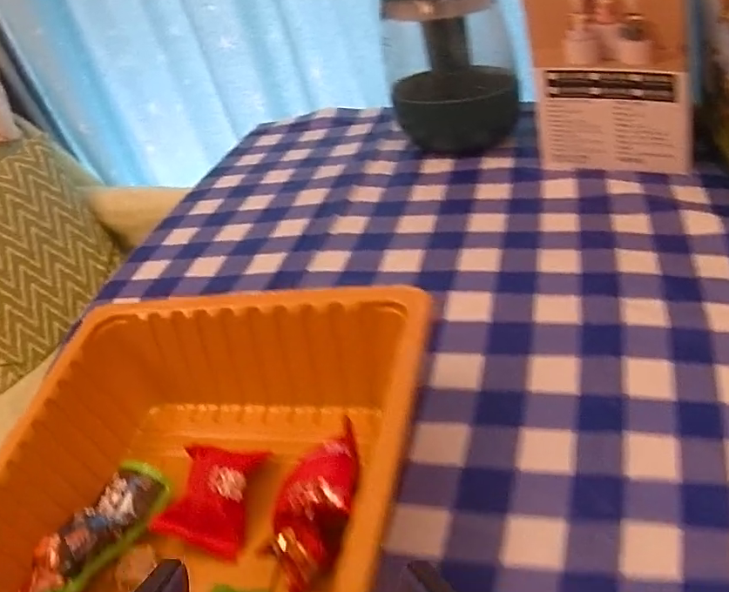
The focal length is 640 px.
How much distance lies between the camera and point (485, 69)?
605mm

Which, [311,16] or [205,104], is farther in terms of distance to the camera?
[205,104]

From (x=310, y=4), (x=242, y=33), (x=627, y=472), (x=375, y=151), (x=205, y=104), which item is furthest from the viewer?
(x=205, y=104)

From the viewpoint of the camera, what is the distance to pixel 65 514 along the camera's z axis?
0.323m

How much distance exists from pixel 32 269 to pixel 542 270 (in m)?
1.003

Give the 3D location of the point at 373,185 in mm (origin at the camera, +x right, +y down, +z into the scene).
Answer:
(9, -102, 600)

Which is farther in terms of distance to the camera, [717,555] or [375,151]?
[375,151]

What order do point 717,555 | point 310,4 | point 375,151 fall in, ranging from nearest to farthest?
point 717,555 < point 375,151 < point 310,4

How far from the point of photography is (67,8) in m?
1.197

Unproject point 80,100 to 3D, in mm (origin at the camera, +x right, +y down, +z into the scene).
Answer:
(-615, -464, 1325)

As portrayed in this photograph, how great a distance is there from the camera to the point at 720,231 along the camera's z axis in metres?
0.442

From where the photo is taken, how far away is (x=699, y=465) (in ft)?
0.961

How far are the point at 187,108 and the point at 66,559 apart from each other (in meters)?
1.081

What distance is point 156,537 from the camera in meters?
0.318

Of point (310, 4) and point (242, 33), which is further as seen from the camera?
point (242, 33)

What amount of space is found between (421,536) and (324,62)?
87.2cm

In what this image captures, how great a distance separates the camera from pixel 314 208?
0.584 m

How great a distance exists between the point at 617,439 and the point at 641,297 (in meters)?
0.121

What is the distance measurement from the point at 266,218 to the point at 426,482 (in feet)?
1.107

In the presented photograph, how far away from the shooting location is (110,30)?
1.163 metres

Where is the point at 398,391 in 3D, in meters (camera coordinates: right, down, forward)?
(0.015, 0.042, 0.287)

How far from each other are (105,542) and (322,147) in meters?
0.512

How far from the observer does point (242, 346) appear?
375 millimetres
